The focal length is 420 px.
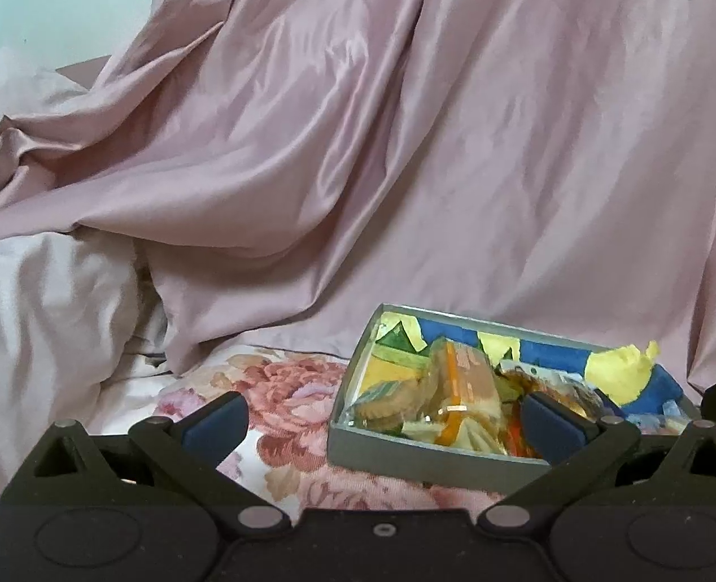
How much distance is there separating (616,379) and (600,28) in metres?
0.448

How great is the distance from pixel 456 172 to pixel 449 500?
0.404 meters

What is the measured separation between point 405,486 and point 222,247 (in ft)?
0.855

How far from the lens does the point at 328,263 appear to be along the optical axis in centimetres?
47.6

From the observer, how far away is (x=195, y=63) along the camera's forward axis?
1.309ft

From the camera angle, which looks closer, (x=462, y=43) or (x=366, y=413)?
(x=366, y=413)

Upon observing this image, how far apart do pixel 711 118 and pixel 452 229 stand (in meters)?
0.419

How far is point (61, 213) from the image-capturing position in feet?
0.889

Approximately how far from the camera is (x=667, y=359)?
21.71 inches

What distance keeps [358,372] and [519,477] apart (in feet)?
0.559

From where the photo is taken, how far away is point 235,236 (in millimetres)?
374

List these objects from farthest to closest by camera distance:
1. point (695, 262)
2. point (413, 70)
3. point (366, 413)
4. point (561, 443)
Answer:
point (695, 262) → point (413, 70) → point (366, 413) → point (561, 443)

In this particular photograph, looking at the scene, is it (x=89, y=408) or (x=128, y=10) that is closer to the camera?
(x=89, y=408)

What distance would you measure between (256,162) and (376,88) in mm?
151

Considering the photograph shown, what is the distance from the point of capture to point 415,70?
38.9cm

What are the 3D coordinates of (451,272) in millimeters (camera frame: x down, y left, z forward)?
(-24, -123, 548)

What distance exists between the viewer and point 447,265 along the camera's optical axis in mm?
547

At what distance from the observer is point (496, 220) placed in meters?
0.519

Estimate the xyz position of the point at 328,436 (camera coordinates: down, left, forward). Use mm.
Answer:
(96, 20, 268)

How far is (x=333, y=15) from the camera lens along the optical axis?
41.9 centimetres

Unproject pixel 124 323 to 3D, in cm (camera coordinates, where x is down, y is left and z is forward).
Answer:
(3.0, 22.3, 35.7)

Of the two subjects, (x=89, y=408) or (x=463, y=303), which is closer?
(x=89, y=408)

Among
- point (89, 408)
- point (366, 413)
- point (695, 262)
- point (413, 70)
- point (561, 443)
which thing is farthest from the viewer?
point (695, 262)
